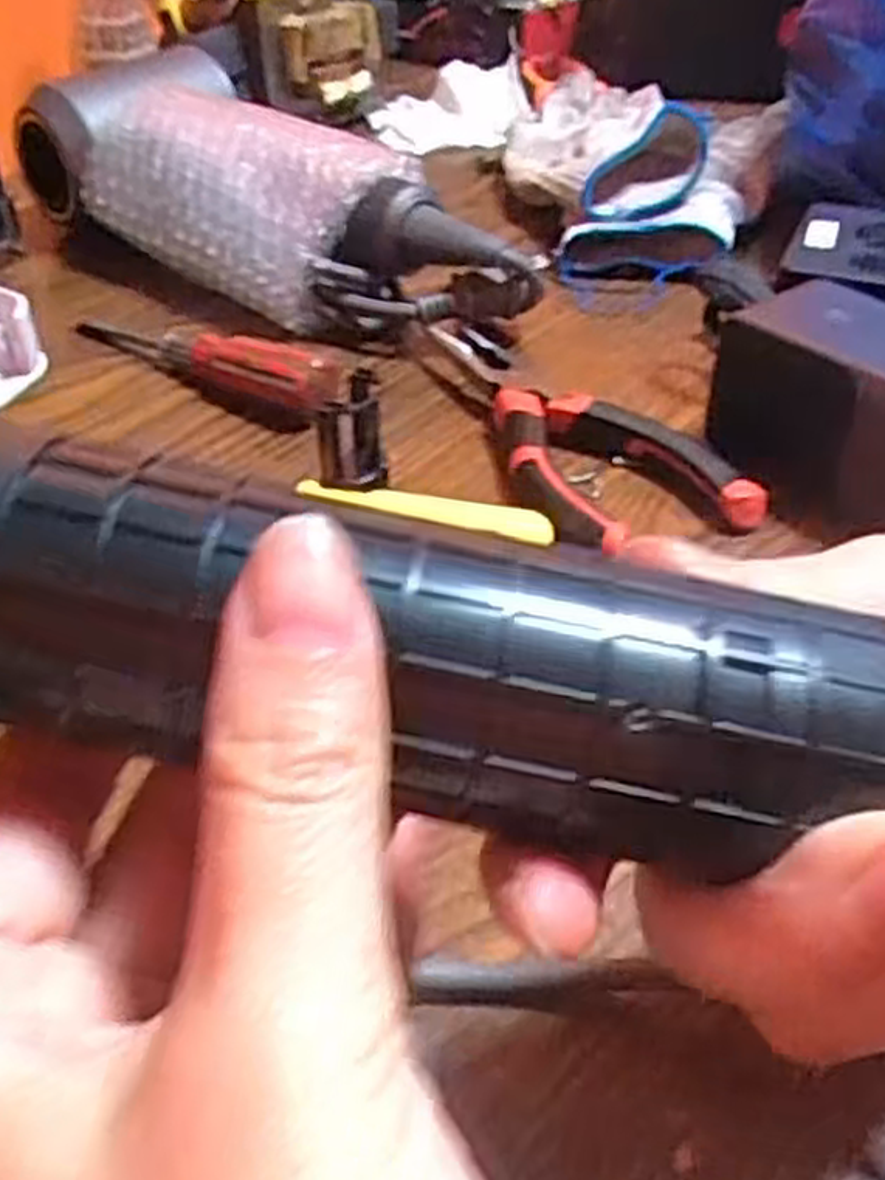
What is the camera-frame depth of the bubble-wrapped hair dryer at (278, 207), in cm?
51.7
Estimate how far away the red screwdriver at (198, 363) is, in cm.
44.7
